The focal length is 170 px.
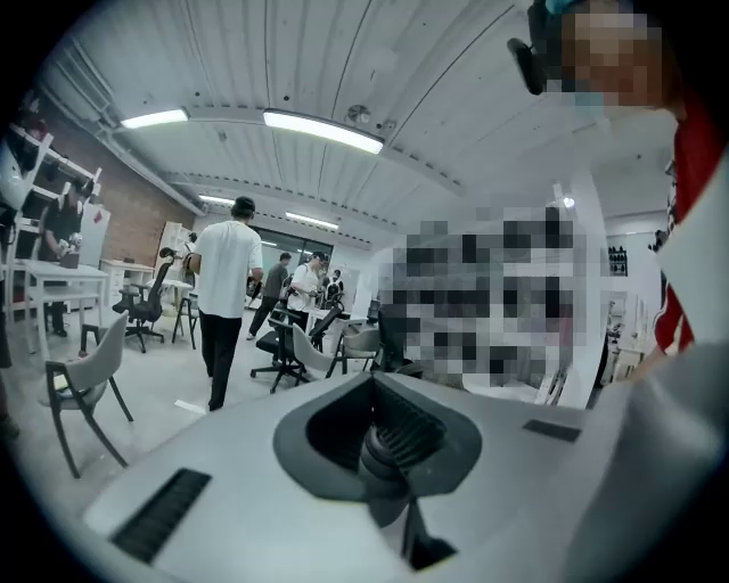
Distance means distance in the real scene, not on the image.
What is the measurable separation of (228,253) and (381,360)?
148.2cm

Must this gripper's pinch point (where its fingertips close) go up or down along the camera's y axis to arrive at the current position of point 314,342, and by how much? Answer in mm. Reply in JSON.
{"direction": "down", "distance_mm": 458}

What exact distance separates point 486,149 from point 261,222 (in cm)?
553.8

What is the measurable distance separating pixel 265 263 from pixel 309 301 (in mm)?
3307

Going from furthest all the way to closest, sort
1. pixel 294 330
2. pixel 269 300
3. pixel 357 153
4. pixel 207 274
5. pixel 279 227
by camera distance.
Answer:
pixel 279 227 → pixel 269 300 → pixel 357 153 → pixel 294 330 → pixel 207 274

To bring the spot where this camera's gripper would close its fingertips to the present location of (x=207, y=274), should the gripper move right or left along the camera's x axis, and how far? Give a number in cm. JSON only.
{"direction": "left", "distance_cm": 102.4}

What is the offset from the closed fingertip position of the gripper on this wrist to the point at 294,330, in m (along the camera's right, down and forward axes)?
(-0.566, 0.263, 1.115)

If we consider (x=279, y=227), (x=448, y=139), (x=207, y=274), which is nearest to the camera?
(x=207, y=274)

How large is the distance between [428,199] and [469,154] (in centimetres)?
113.6

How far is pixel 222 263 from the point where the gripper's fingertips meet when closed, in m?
1.258

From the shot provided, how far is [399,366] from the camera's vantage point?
1.415 meters

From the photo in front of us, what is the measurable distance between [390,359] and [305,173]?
3.042 m

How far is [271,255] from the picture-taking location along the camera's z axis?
4.675 meters

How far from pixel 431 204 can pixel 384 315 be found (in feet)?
7.491

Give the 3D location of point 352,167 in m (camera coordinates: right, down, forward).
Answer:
(-0.231, -1.800, 2.232)

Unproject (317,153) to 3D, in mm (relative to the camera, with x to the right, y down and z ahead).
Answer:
(-711, -1906, 1981)

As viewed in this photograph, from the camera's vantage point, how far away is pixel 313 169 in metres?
2.343

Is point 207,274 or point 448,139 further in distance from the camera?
point 448,139

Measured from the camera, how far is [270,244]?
465.8cm

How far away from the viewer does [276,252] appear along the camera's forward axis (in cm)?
470.3

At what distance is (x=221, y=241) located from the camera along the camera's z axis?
888 mm

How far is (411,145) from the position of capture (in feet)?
5.333

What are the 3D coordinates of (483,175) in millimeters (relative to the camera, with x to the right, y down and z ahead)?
(1501, -1478, 1747)

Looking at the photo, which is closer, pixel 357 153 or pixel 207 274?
pixel 207 274

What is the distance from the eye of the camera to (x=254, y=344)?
7.703 ft

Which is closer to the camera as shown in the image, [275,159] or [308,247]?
[275,159]

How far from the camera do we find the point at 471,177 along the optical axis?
184.5 cm
